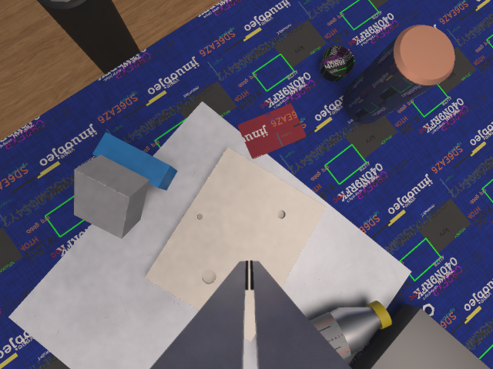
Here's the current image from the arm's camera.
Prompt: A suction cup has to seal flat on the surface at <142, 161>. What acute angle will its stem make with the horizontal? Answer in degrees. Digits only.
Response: 90

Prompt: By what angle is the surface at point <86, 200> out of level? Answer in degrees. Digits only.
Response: 41

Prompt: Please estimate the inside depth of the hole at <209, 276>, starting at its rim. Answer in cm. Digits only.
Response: 0.6

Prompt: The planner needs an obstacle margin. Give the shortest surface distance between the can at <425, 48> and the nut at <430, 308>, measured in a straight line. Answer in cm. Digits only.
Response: 26.2

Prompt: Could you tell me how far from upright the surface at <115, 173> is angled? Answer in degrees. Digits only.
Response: 41

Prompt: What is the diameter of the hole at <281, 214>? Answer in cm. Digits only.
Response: 1.2

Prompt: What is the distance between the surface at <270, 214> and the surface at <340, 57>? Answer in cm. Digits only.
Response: 25.9

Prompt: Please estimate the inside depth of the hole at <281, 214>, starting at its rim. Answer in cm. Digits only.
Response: 0.9

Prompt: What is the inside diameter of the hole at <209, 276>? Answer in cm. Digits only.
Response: 1.8

